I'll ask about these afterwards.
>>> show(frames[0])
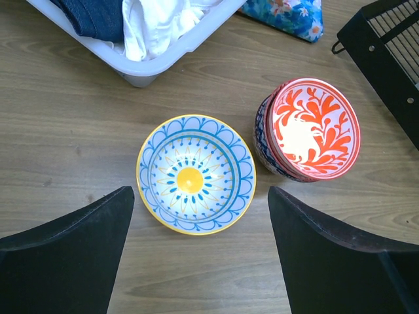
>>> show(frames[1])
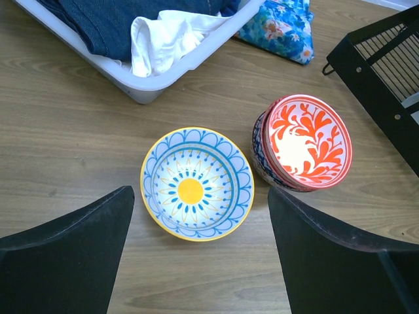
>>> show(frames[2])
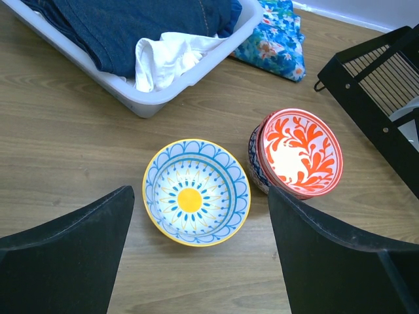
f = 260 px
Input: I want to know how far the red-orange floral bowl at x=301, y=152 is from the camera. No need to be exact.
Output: 358 millimeters.
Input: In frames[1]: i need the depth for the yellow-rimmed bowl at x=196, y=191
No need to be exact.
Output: 306 millimeters.
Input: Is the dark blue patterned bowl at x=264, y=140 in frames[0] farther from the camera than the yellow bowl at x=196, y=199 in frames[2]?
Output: Nope.
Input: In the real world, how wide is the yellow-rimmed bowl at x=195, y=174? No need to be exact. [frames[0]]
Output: 121 millimeters.
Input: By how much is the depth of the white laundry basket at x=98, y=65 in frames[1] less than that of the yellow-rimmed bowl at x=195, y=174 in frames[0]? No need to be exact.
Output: 54 millimeters.
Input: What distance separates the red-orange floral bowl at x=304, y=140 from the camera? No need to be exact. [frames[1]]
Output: 340 millimeters.
